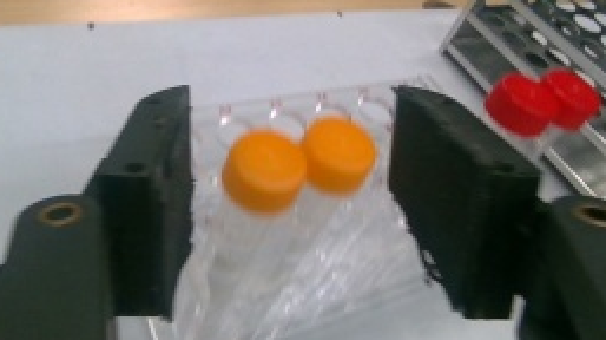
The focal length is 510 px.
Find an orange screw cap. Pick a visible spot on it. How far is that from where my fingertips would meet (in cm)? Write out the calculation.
Where the fingertips would meet: pixel (285, 129), depth ~ 11.2 cm
Orange screw cap: pixel (265, 171), depth ~ 13.0 cm
Forward = object depth - fingertip depth = 13.0 - 11.2 = 1.8 cm
Right of the fingertips ~ -0.4 cm
Down from the fingertips ~ 1.1 cm
Straight-line distance = sqrt(forward**2 + right**2 + down**2) = sqrt(1.8**2 + (-0.4)**2 + 1.1**2) = 2.1 cm
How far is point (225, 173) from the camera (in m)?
0.13
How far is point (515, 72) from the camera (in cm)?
36.5
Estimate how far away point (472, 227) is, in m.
0.08
